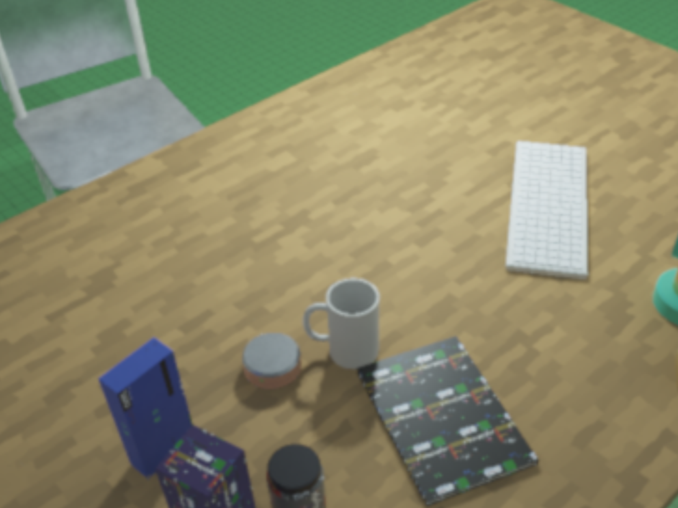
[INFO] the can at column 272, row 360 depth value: 115.8 cm.
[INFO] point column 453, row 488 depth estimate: 102.0 cm.
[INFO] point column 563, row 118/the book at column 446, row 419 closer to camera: The book at column 446, row 419.
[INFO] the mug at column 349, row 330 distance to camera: 113.0 cm.
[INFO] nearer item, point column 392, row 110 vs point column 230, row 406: Point column 230, row 406.
